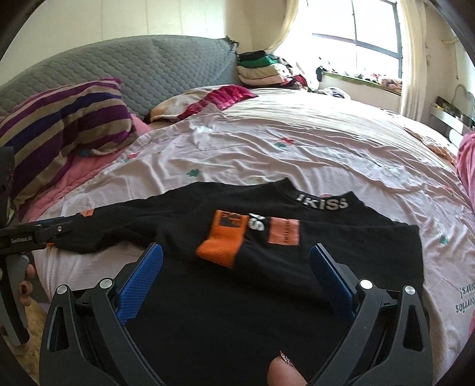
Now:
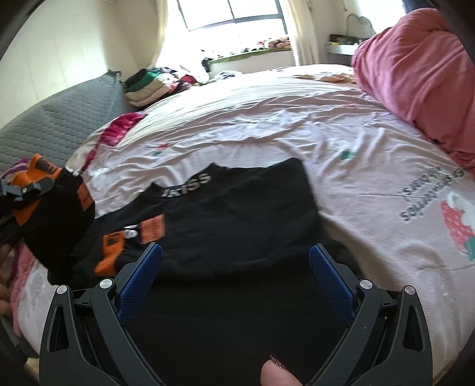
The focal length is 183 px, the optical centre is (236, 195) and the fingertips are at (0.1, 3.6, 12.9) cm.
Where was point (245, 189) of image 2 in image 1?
[377, 234]
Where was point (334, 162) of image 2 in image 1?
[435, 242]
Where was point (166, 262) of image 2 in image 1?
[298, 276]
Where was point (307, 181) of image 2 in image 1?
[422, 252]
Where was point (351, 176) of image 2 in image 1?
[441, 260]
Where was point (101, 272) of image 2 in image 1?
[208, 256]
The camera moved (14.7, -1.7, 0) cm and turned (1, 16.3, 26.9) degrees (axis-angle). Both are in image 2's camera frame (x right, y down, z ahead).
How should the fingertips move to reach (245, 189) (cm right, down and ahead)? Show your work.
Same point in image 1: (377, 234)
Lens distortion: too large to triangulate
Depth by eye ≈ 26.5 cm
Right of the camera = (x - centre x) · depth / focal length = (245 - 236) · 26.5 / 183 = 1.3 cm
Down from the camera = (y - centre y) · depth / focal length = (189 - 195) · 26.5 / 183 = -0.9 cm
Offset = (right, down, depth) - fingertips = (1.3, -0.9, 26.5) - (0.1, 3.6, 12.9) = (1.2, -4.5, 13.6) cm
Between the fingers? no
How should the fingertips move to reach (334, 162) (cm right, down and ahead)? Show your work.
Same point in image 1: (435, 242)
Lens distortion: too large to triangulate
Depth by eye ≈ 26.8 cm
Right of the camera ≈ 16.3 cm
Down from the camera ≈ -5.4 cm
Offset = (right, down, depth) - fingertips = (16.3, -5.4, 26.8) - (0.1, 3.6, 12.9) = (16.2, -9.0, 13.9) cm
Between the fingers? no
